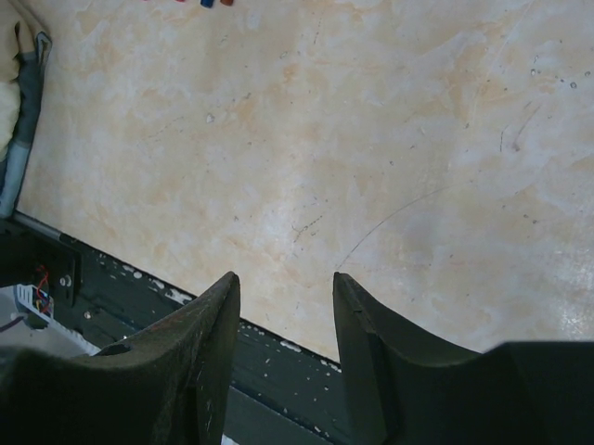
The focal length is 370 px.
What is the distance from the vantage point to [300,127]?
0.899 feet

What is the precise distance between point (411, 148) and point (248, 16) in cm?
16.9

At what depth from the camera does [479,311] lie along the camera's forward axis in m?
0.228

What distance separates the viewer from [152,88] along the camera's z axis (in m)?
0.344

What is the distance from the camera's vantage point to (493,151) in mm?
215

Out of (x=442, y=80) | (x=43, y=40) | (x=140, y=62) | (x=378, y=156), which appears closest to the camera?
(x=442, y=80)

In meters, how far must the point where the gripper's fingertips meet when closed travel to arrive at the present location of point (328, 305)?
0.140

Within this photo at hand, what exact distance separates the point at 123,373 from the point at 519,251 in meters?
0.229

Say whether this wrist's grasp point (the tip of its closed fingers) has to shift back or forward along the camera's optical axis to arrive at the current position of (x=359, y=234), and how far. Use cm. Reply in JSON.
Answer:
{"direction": "forward", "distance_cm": 11.2}

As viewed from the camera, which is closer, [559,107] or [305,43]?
[559,107]

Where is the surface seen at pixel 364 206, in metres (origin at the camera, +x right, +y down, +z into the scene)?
(0.048, -0.014, 0.257)

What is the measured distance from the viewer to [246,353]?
0.322 m

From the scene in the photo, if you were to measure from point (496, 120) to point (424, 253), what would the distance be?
91mm

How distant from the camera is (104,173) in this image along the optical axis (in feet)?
1.290

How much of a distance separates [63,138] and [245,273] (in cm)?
29.2

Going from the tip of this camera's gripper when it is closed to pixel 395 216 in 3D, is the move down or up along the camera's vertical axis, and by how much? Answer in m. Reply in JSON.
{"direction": "up", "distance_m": 0.026}

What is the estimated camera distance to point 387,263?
25.4 cm

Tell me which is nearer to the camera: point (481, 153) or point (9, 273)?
point (481, 153)

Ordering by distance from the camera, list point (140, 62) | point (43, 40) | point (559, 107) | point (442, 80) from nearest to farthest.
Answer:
1. point (559, 107)
2. point (442, 80)
3. point (140, 62)
4. point (43, 40)

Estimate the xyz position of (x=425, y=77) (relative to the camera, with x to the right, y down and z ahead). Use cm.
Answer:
(8.1, -9.4, 22.8)

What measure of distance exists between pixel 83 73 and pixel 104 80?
0.036m

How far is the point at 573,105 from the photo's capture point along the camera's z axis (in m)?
0.194

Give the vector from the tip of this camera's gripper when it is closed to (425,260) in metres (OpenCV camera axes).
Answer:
(0.089, 0.003, 0.092)

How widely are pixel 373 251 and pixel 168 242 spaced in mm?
206

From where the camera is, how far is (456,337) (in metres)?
0.237

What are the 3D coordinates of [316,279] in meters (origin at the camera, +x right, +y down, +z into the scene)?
(0.015, 0.042, 0.282)

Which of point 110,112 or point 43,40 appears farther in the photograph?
point 43,40
